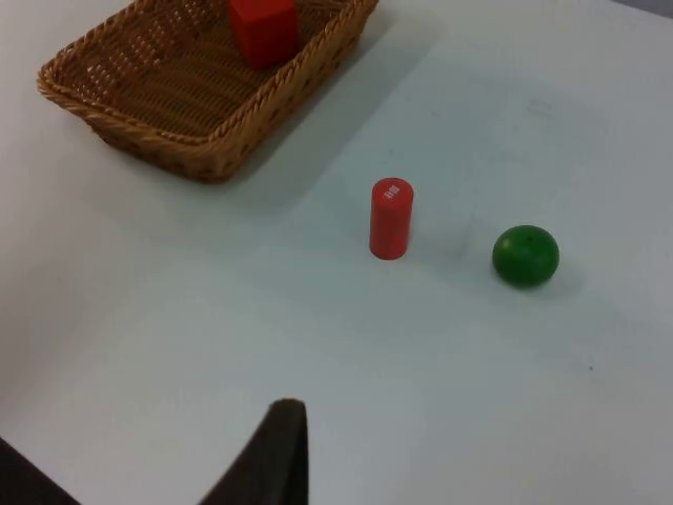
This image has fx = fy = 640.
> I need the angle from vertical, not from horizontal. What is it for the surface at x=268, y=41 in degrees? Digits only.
3
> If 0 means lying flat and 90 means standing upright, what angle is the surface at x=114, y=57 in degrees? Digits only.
68
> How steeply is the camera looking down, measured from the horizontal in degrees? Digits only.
52
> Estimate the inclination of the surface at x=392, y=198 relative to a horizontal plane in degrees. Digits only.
2
